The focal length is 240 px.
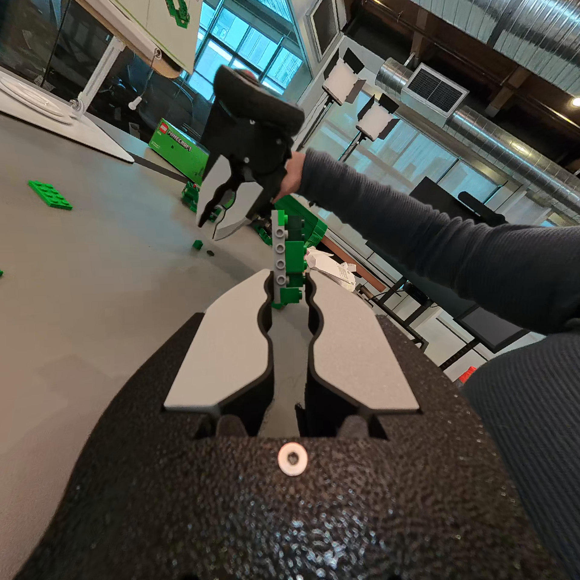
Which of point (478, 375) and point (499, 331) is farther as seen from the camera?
point (499, 331)

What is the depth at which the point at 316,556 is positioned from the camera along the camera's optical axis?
3.8 cm

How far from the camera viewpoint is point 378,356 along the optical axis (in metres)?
0.077

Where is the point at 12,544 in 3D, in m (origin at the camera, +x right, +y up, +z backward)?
(-0.086, -0.078, -0.075)

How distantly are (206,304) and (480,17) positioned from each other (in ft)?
10.247

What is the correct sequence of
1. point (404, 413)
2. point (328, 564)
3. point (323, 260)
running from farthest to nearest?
point (323, 260) → point (404, 413) → point (328, 564)

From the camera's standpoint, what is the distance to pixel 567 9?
1.620 meters

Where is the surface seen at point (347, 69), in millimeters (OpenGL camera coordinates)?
(445, 1699, -1873)

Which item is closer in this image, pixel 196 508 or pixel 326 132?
pixel 196 508

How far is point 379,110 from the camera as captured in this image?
6.726 feet

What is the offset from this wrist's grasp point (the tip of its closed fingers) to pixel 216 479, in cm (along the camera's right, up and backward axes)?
(-1.4, -4.5, 9.7)

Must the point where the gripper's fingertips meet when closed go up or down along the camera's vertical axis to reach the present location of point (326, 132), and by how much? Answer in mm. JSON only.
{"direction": "up", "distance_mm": 2777}

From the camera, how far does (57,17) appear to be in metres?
2.423

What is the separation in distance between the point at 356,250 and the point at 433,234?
4.198m

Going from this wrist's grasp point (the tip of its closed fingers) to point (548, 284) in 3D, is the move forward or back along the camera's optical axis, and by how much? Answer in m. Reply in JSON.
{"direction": "forward", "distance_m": 0.129}

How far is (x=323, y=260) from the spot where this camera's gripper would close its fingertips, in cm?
64.9

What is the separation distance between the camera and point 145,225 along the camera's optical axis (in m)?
0.286

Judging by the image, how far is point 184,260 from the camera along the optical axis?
0.930ft

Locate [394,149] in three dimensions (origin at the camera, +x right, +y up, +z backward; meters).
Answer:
(1.733, 2.328, -4.029)

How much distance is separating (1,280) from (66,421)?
92 mm

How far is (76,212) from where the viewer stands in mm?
221

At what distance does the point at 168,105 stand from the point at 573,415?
4.328 metres

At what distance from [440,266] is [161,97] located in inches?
162.45

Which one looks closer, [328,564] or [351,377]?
[328,564]

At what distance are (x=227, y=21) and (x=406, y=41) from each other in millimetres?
3277

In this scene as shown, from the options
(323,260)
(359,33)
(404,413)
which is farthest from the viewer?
(359,33)

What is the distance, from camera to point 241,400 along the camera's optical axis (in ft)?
0.217
